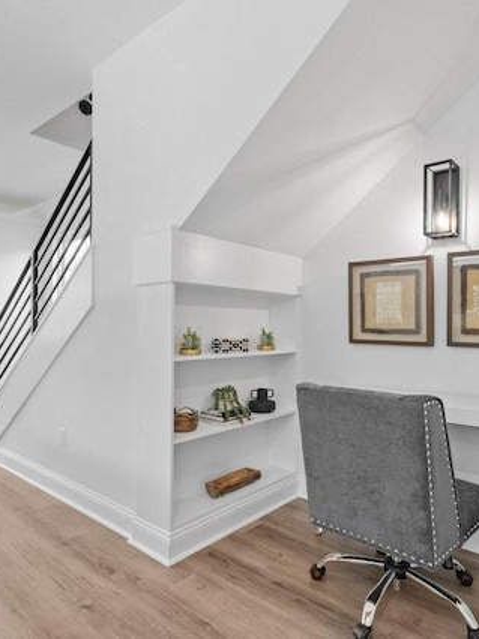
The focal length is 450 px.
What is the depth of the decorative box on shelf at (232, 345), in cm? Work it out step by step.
Edges: (210, 345), (250, 345)
Actual span ≈ 25.0 cm
Span in the image = 250 - 210 = 40 px
Distance from the camera = focal length · actual span / span in the image = 450 · 25.0 / 40 = 281.2 cm
